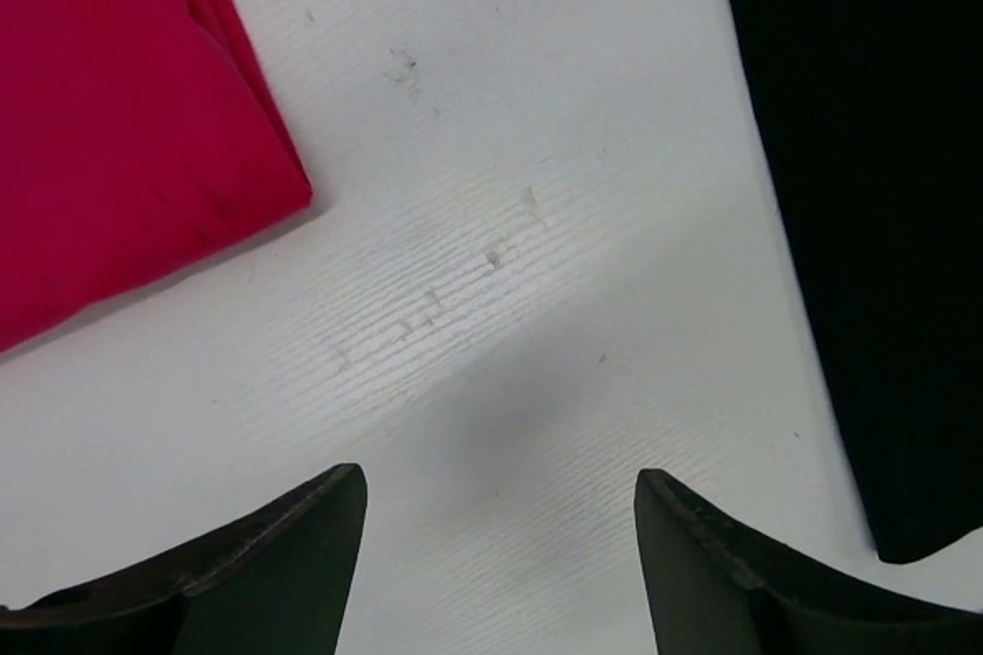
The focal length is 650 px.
**The black cloth at (x=906, y=114) on the left side of the tool? (yes/no)**
no

**How far ahead along the tool axis is the black cloth at (x=906, y=114) from the TCP? (Unit: cm)**
18.3 cm

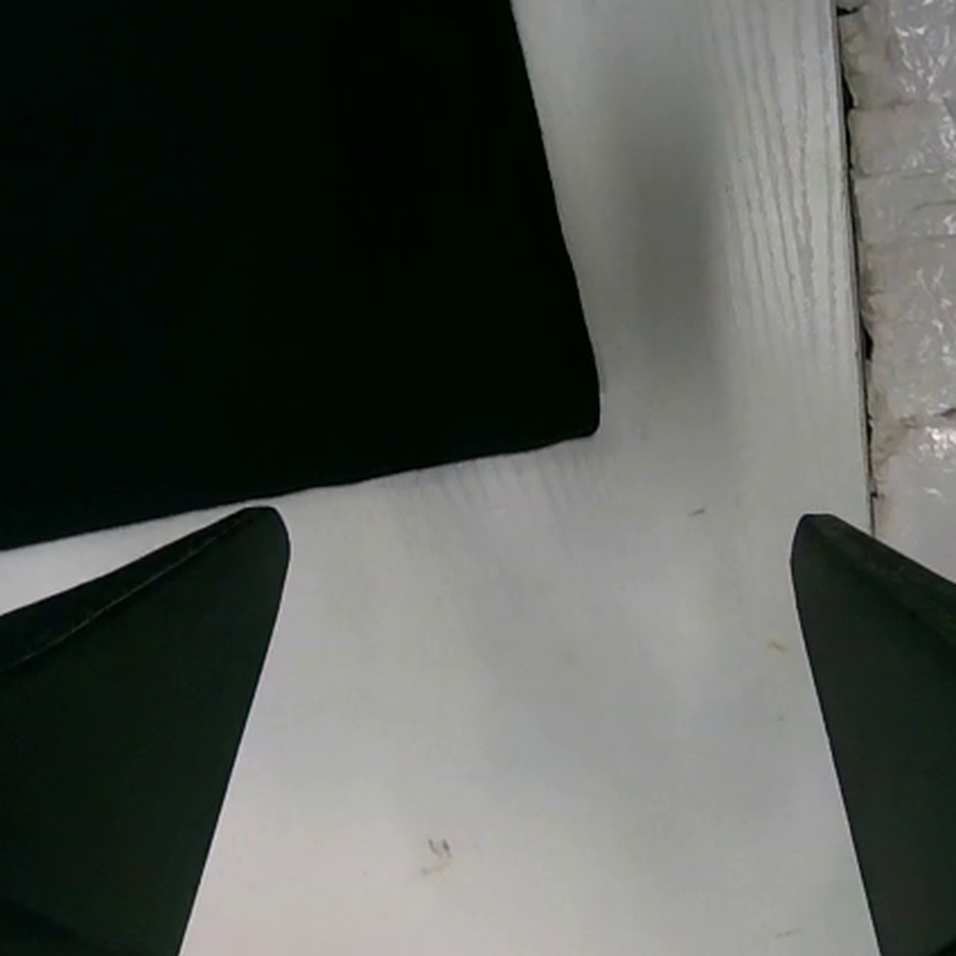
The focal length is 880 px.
**The black cloth at (x=210, y=240) on the left side of the tool? (yes/no)**
yes

**How far ahead along the tool axis is the black cloth at (x=210, y=240) from the TCP? (Unit: cm)**
7.0 cm

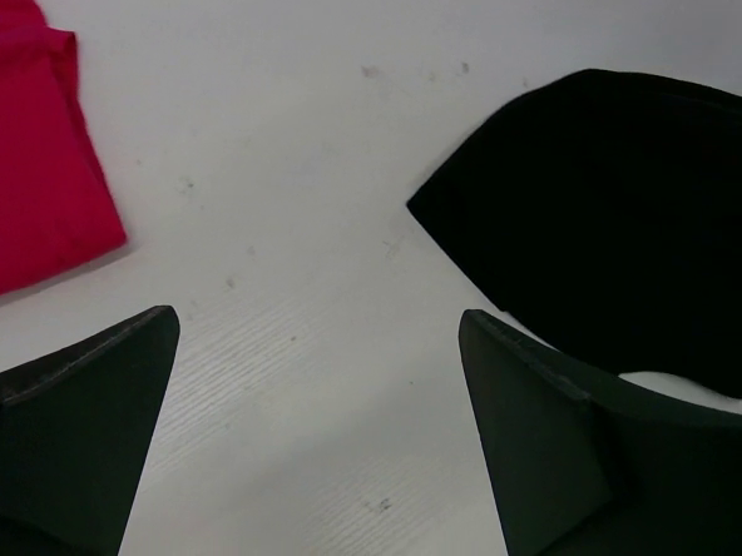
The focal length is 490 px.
**The red cloth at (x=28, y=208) on the left side of the tool? (yes/no)**
yes

**How far ahead along the tool axis is the red cloth from the TCP? (Unit: cm)**
15.4 cm

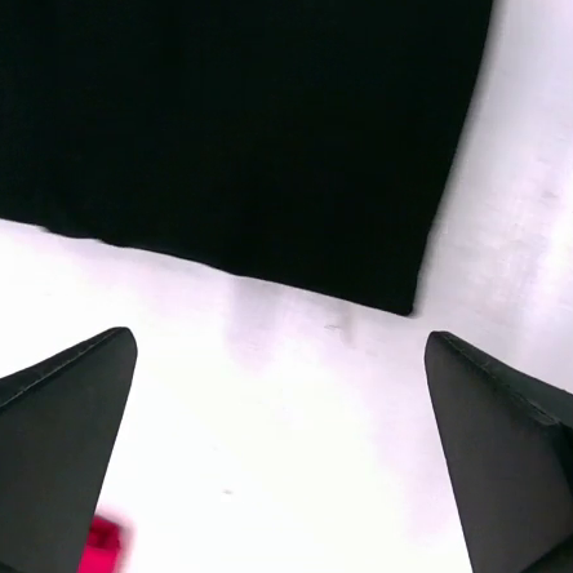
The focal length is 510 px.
**The black cloth at (x=244, y=120) on the left side of the tool? (yes/no)**
yes

**How far ahead along the tool axis is the black cloth at (x=244, y=120) from the TCP? (Unit: cm)**
12.7 cm

